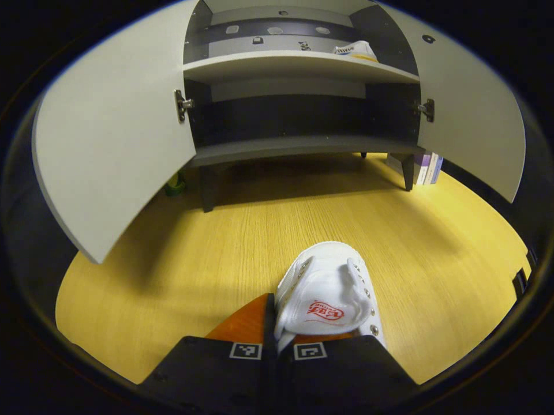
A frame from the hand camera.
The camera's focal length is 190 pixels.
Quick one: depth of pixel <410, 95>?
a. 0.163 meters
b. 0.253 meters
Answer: b
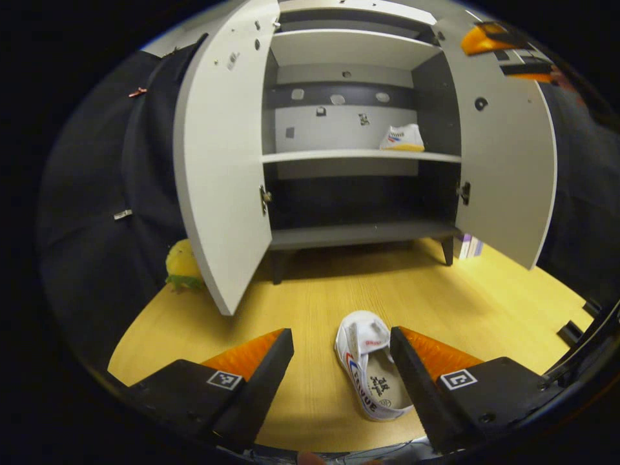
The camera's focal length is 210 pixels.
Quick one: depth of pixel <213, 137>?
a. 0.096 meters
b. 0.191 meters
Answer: b
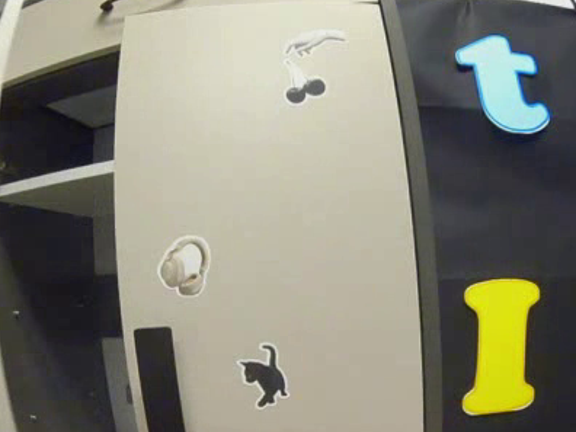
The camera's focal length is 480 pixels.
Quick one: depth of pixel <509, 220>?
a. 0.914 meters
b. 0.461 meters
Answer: a
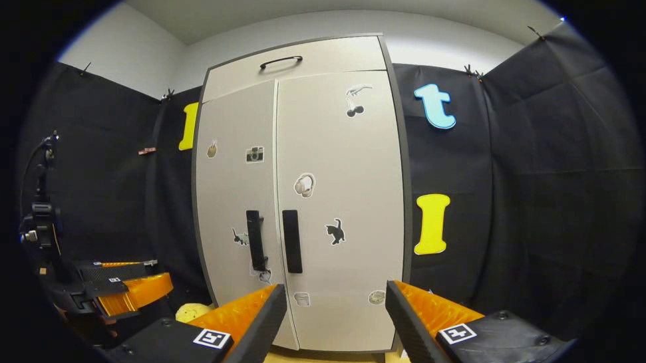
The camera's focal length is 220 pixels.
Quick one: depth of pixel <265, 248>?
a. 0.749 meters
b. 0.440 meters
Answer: b
